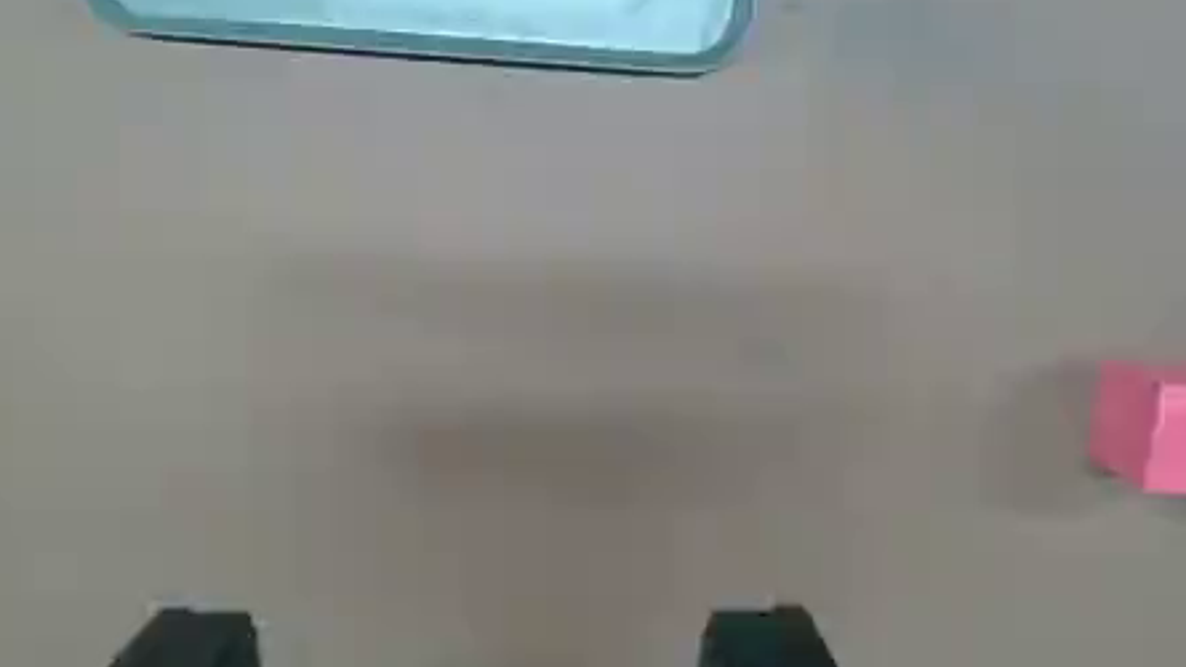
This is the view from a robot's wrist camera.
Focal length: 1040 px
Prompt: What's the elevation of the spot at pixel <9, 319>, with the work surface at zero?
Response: about 0.0 inches

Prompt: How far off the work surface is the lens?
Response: about 21.9 inches

